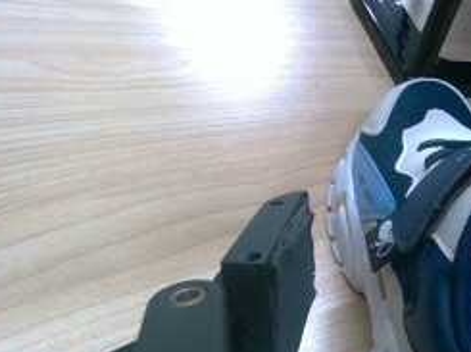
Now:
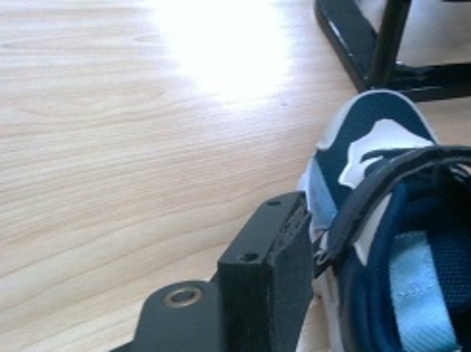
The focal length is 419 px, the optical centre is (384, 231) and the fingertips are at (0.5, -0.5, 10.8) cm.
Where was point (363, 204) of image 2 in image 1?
[445, 193]
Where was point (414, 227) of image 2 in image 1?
out of view
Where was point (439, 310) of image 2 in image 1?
out of view
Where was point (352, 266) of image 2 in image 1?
[431, 260]
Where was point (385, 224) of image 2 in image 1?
out of view
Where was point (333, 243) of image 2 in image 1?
[405, 234]
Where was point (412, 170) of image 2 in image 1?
out of view
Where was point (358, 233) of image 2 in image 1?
[437, 224]
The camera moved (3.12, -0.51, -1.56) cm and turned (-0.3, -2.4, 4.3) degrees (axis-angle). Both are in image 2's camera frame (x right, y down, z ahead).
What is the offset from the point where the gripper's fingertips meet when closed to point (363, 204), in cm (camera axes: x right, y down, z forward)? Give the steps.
In image 1: (445, 193)
Lens distortion: small
Corrected for the turn = (445, 193) rotated by (0.3, 2.4, -4.3) degrees = (460, 185)
Shift in x = 460 - 363 = 97 px
Pixels from centre = 460 - 384 = 76 px
Depth = (focal length · move right - pixels from centre · move ahead) / shift = (419 · 3.12 - 76 · (-1.56)) / 97 = (1307.28 - (-118.56)) / 97 = 1425.84 / 97 = 14.7 cm
Right of the camera = (x - centre x) · depth / focal length = (363 - 384) · 14.7 / 419 = -0.7 cm
Down from the camera = (y - centre y) · depth / focal length = (204 - 231) · 14.7 / 419 = -0.9 cm
From the fingertips = (right, down, depth) - fingertips = (-0.7, -0.9, 14.7) - (0.5, -0.5, 10.8) = (-1.2, -0.4, 3.9) cm
Would closing now pinch that exact spot? no
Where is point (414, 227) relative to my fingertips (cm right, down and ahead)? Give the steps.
In image 1: out of view, so can't triangulate
Estimated depth ≈ 17.9 cm
Right of the camera = (x - centre x) · depth / focal length = (414 - 384) · 17.9 / 419 = 1.3 cm
Down from the camera = (y - centre y) · depth / focal length = (227 - 231) · 17.9 / 419 = -0.2 cm
From the fingertips = (right, down, depth) - fingertips = (1.3, -0.2, 17.9) - (0.5, -0.5, 10.8) = (0.8, 0.3, 7.1) cm
Would closing now pinch that exact spot? no
